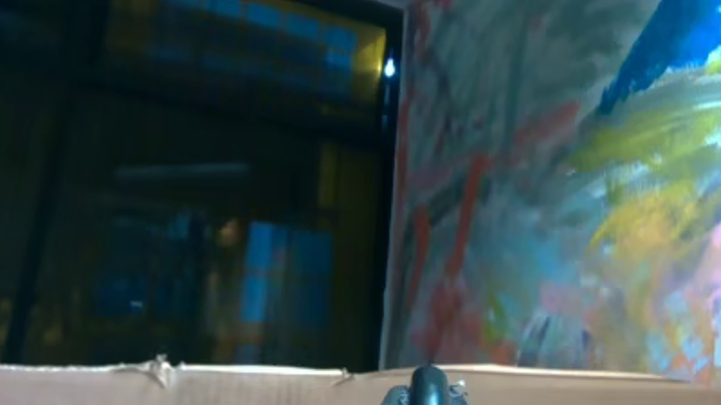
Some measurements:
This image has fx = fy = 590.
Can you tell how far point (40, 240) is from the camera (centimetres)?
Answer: 197.7 cm
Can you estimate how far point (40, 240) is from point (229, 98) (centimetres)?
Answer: 79.0 cm
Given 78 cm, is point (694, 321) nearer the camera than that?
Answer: no
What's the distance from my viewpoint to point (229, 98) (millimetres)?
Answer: 2280 mm
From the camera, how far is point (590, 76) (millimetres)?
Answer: 1378 mm
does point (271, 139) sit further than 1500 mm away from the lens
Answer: yes
